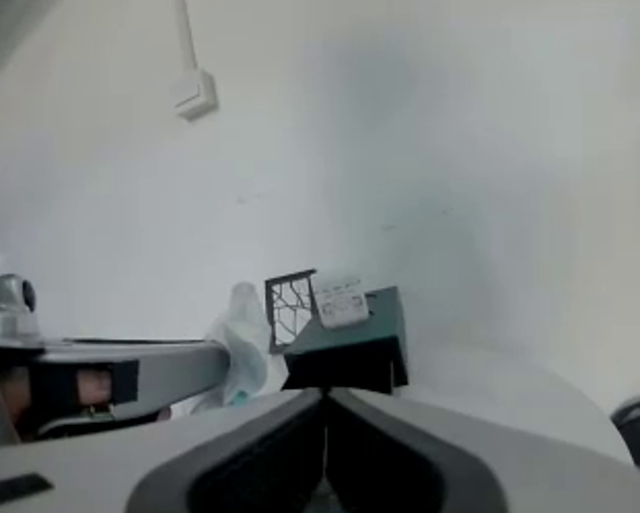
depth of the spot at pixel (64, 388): 10.2 cm.
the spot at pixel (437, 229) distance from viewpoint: 53.8 cm.
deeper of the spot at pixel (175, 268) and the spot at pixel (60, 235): The spot at pixel (60, 235).
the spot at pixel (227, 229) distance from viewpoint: 65.0 cm.
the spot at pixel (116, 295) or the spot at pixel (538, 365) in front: The spot at pixel (538, 365).
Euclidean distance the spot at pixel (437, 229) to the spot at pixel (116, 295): 82.9 cm.
